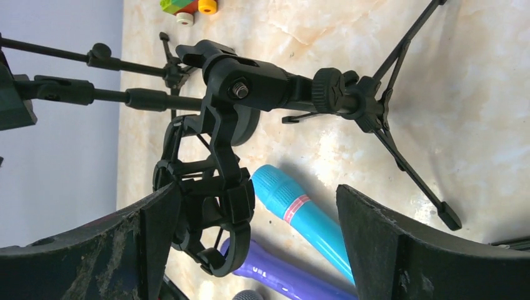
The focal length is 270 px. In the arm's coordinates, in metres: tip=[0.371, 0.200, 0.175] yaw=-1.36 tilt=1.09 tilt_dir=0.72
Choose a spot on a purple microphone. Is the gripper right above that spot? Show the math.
Purple microphone: at (264, 268)
Where the gripper would land: (257, 189)
Error right in the image ~ -0.115 m (measured in the arm's xy plane; from this camera angle, the point appears right of the landing spot)
Error up in the image ~ -0.116 m
Image right, in the arm's axes = (cos(yaw), sin(yaw)) = (cos(-1.36), sin(-1.36)) = (0.209, -0.978)
Image up, in the arm's axes = (-sin(yaw), cos(yaw)) = (0.978, 0.209)
Move = error right * image right + error up * image up = -0.115 * (0.209, -0.978) + (-0.116) * (0.978, 0.209) = (-0.137, 0.088) m
New position = tip + move = (0.371, 0.200) + (-0.137, 0.088) = (0.234, 0.288) m
Distance to move = sqrt((-0.137)**2 + 0.088**2) = 0.163 m
Lined up (within 0.02 m)? 0.163 >= 0.02, so no
